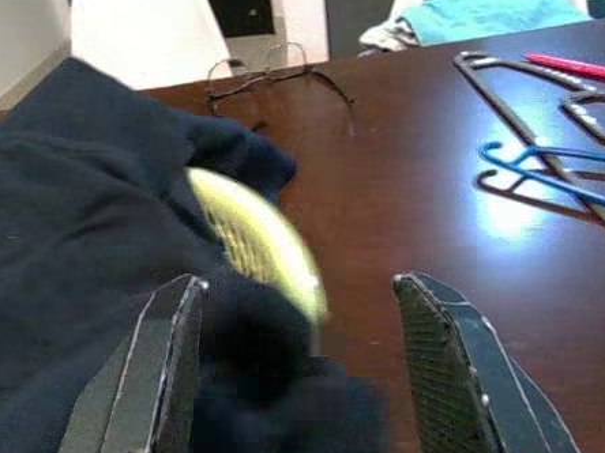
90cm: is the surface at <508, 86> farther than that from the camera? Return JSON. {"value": false}
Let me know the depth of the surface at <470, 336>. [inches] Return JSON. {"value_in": 3}
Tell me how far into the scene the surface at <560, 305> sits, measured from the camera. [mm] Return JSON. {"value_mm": 349}
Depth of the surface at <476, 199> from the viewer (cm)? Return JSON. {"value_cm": 44}
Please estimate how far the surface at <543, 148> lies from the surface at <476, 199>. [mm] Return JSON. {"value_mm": 82}
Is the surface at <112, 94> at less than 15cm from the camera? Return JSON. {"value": false}
